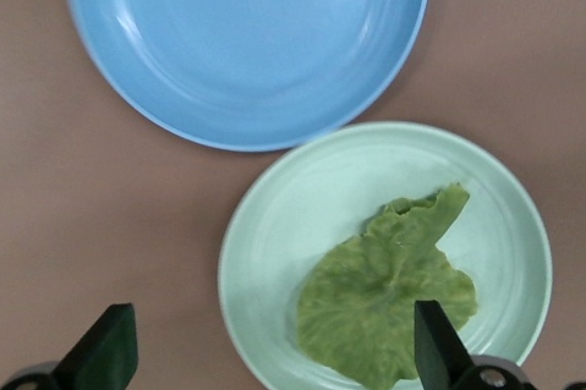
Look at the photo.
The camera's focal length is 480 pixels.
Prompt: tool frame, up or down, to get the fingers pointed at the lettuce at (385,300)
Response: down

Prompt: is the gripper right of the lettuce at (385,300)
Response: no

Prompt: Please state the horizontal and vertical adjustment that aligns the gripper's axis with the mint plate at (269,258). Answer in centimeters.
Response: left: 1 / down: 2

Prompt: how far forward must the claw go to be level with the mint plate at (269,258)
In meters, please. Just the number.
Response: 0.10

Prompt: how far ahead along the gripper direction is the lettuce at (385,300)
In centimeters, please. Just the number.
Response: 10

